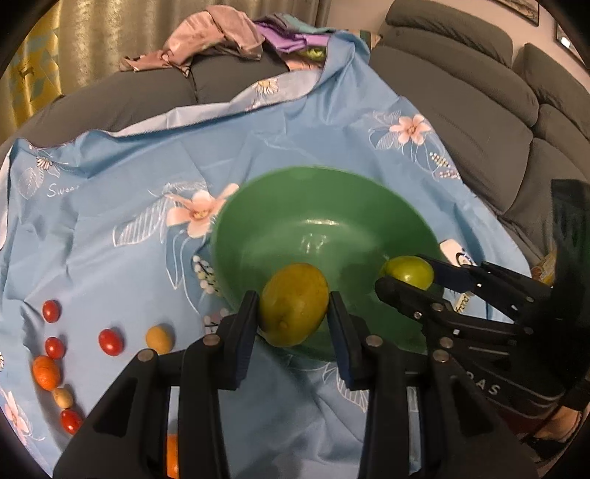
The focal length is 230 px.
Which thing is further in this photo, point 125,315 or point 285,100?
point 285,100

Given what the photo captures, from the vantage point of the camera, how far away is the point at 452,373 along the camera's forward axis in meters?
0.052

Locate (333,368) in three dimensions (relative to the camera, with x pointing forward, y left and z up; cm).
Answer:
(17.8, -3.4, -11.5)

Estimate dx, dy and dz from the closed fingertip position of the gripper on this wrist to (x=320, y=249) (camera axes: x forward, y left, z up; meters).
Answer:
(0.132, -0.029, 0.025)

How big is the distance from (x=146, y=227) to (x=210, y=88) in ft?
1.330

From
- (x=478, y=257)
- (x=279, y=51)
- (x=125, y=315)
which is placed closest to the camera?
(x=125, y=315)

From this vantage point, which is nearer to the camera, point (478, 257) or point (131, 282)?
point (131, 282)

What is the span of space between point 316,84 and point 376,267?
19.10 inches

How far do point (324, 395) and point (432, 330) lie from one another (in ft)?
0.395

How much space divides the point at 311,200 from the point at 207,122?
0.366 m

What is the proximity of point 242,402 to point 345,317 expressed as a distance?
12.2 centimetres

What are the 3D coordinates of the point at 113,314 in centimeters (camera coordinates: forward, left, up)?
(17.8, 20.1, -8.1)

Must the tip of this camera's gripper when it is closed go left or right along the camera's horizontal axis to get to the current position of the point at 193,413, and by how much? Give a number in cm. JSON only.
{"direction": "left", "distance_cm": 2.6}

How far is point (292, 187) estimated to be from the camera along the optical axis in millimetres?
249

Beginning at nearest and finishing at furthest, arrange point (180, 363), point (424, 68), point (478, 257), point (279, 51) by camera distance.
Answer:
point (180, 363) → point (478, 257) → point (279, 51) → point (424, 68)

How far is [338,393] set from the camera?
0.531 feet

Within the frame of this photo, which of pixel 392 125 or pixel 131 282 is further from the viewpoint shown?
pixel 392 125

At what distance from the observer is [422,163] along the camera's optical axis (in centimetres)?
46.3

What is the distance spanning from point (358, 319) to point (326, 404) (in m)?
0.118

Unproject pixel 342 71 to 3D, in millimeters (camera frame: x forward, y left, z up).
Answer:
(500, -131, 483)

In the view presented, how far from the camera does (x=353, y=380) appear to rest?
0.209ft

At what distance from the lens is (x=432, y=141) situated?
0.452m

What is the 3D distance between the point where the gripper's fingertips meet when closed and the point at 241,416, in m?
0.111

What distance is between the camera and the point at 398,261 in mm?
147

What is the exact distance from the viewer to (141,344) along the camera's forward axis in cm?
16.7

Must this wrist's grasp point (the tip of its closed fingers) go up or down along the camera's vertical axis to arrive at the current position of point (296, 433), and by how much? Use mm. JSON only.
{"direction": "down", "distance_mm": 108}

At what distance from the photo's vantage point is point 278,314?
102 millimetres
